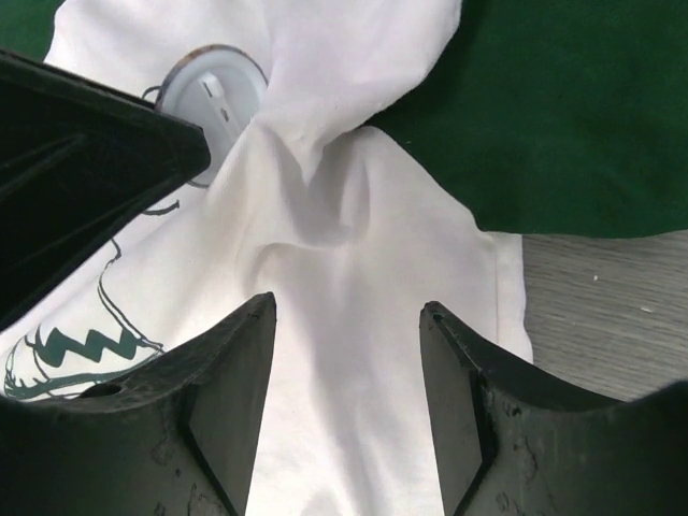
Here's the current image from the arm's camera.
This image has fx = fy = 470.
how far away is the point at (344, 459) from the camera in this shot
~21.6 cm.
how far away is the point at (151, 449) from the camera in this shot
~6.0 cm.
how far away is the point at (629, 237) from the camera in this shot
~17.7 cm.
